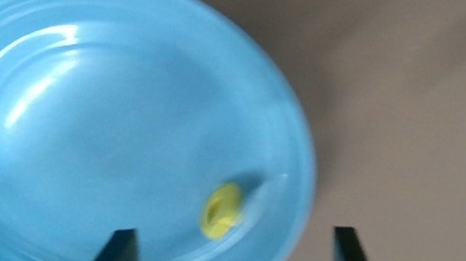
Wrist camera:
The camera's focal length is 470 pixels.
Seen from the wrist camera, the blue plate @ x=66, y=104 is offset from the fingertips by 8.3 cm to the left.
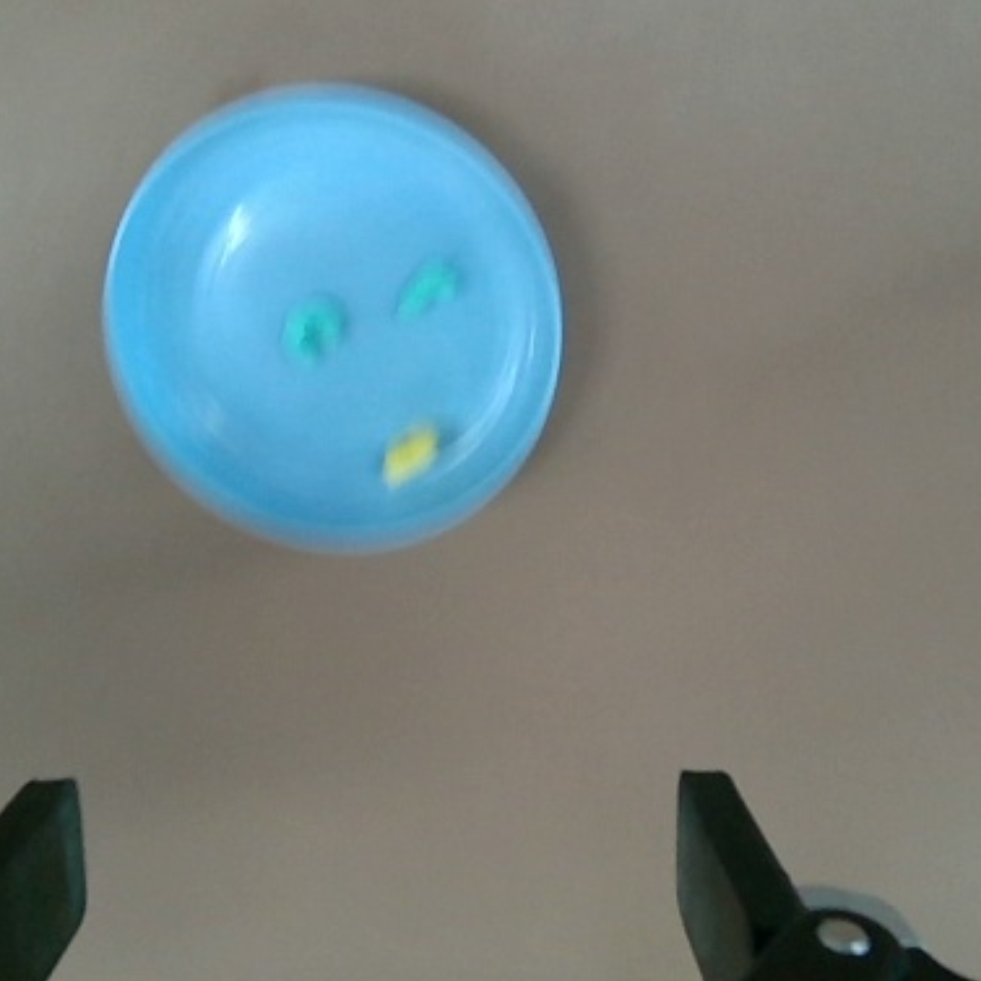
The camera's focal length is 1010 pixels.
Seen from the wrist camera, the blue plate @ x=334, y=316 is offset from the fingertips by 4.1 cm to the left.
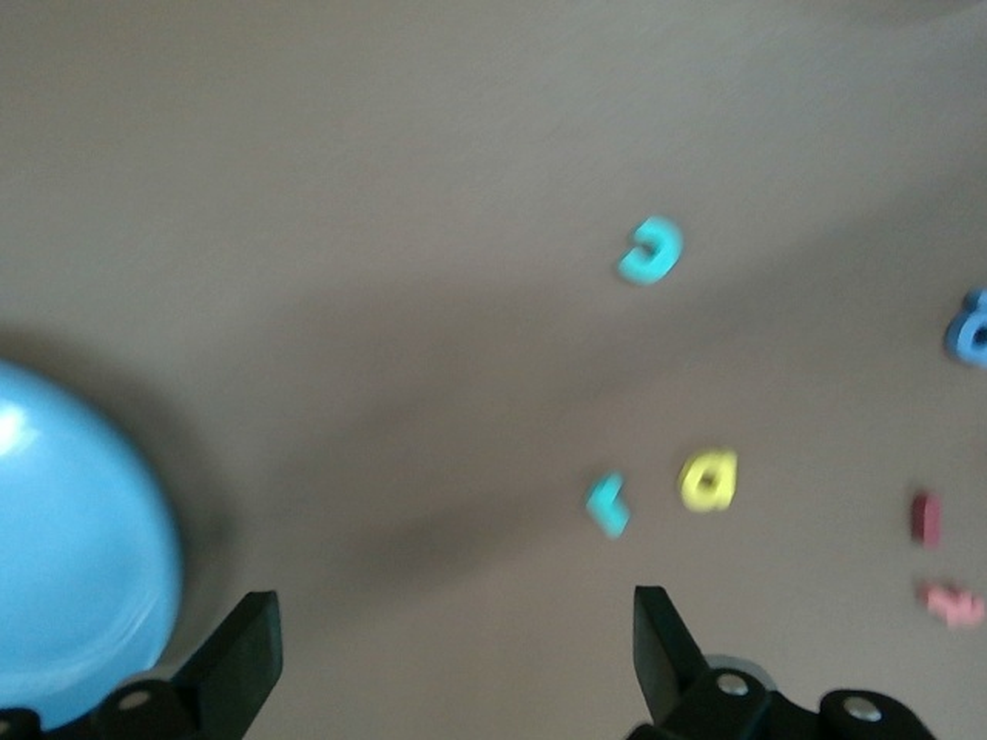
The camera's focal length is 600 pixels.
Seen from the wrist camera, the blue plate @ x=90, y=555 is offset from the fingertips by 18.7 cm to the left.
